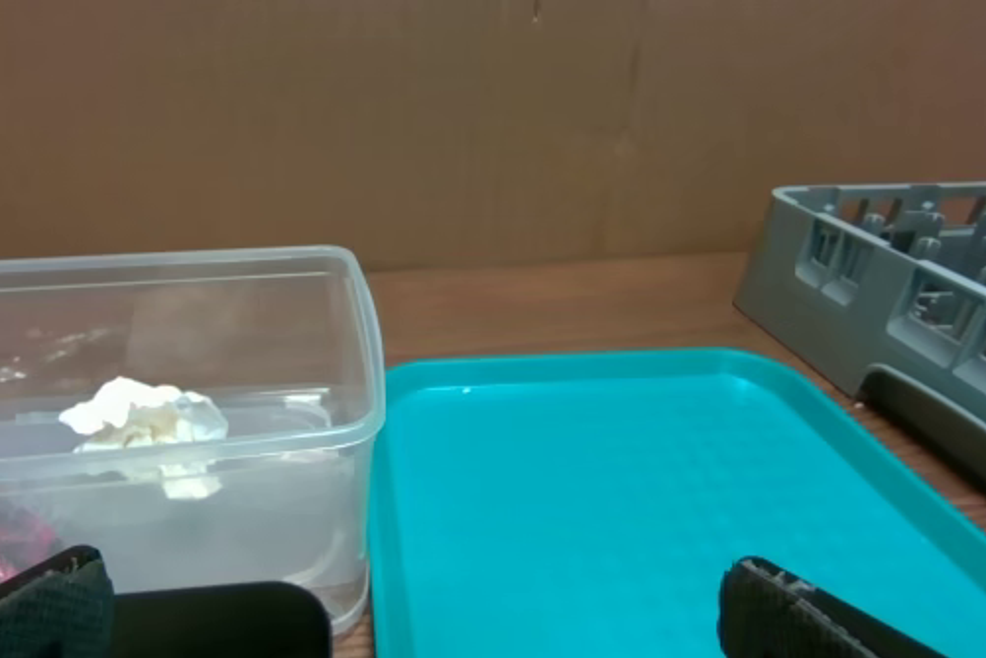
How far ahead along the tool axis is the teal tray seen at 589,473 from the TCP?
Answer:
~229 mm.
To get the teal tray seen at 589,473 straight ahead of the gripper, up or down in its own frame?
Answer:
Down.
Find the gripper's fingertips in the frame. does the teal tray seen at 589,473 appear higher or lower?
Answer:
Higher.
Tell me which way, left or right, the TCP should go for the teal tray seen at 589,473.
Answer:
Right.
